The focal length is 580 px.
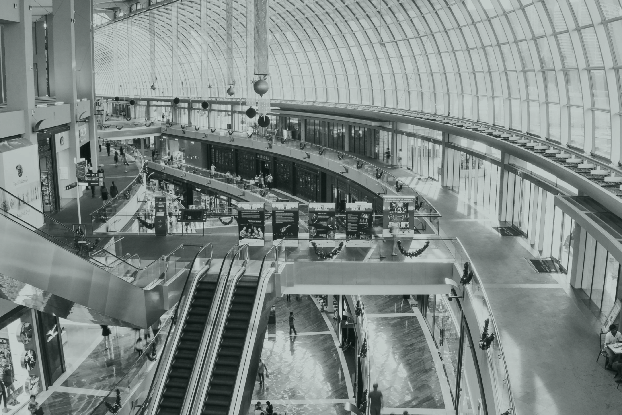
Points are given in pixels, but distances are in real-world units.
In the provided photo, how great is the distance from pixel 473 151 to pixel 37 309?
21.5 metres

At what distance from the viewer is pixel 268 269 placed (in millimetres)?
17359

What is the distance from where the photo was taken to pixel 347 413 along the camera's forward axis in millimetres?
20656

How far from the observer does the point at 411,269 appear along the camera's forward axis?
19.3 metres

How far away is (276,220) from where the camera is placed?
1983cm

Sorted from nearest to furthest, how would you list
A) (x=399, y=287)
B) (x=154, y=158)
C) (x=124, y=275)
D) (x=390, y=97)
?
(x=124, y=275), (x=399, y=287), (x=390, y=97), (x=154, y=158)

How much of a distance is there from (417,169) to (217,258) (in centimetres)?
2354

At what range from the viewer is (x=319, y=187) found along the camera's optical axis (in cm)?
4747

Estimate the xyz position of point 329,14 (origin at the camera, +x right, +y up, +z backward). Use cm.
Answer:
(129, 1376, -4116)

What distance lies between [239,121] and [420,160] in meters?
34.3

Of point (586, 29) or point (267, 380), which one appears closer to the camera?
point (586, 29)

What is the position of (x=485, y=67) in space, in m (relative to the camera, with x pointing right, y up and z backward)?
(8.14, 6.51, -26.92)

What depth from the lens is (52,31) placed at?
103 ft

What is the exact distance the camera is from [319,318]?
30.7 m

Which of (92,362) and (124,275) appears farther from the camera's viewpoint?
(92,362)

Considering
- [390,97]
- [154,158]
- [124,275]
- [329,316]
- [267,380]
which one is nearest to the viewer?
[124,275]

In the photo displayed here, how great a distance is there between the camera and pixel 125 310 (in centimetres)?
1630

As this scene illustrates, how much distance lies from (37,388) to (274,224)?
31.9 ft

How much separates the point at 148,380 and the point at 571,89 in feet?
53.6

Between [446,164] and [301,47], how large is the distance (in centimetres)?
2159

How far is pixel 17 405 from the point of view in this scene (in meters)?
18.5

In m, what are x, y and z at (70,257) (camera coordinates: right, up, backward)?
(-5.90, -1.22, -14.12)

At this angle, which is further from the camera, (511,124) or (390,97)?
(390,97)
